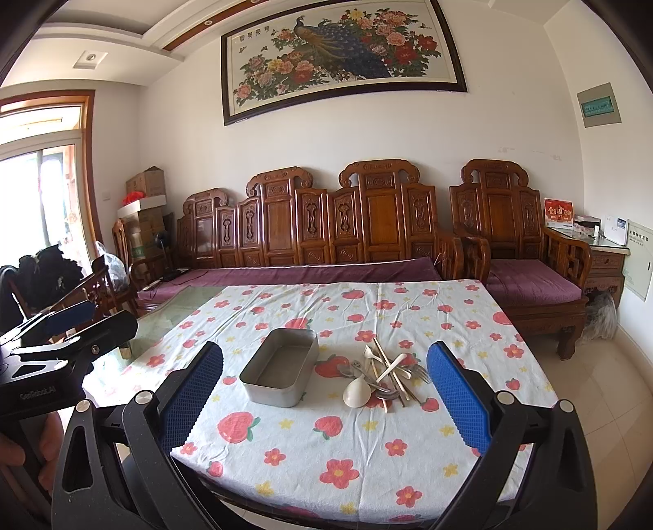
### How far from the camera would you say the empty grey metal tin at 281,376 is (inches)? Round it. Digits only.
21

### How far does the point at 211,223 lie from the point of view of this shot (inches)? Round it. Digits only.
74

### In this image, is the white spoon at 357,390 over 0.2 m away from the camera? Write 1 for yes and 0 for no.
1

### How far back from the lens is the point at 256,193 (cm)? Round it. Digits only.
173

